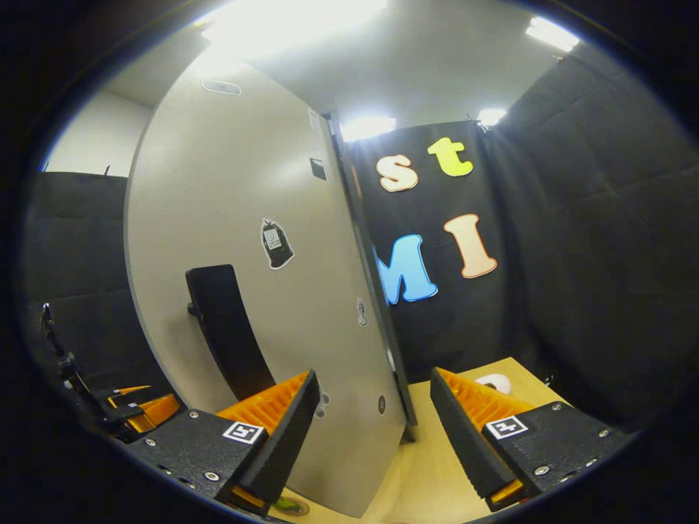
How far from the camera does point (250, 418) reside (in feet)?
0.250

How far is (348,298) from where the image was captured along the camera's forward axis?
0.328 m

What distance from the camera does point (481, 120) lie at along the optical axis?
1.043 metres

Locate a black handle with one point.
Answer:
(223, 328)

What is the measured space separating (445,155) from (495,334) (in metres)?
1.034

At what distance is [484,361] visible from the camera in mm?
771

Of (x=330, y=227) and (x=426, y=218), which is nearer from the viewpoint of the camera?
(x=330, y=227)

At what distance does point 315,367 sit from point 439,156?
1238 mm

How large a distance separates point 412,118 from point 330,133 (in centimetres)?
116.0

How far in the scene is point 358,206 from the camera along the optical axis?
396 millimetres

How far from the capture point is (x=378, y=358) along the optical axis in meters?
0.361

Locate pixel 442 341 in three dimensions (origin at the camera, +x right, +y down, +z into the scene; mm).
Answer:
(363, 358, 818)

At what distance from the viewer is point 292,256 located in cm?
24.2

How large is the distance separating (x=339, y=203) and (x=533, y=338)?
1023mm

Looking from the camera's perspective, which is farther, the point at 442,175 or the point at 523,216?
the point at 442,175

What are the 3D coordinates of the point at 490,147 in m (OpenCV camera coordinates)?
(0.755, -0.730, 0.958)

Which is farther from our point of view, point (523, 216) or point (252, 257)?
point (523, 216)

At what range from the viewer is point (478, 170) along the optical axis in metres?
0.978
